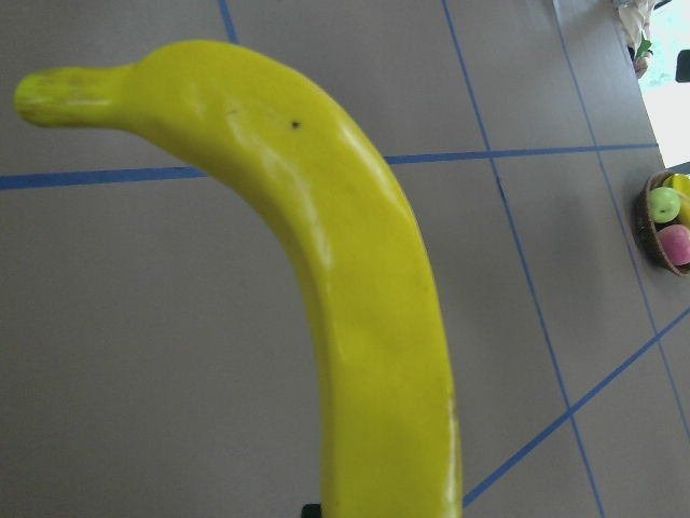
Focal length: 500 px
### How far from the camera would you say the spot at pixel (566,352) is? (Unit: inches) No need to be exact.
30

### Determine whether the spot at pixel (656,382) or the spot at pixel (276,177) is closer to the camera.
spot at pixel (276,177)

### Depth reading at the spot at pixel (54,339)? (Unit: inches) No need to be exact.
13

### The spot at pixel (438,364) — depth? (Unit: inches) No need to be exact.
5

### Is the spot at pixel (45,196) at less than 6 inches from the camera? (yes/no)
no

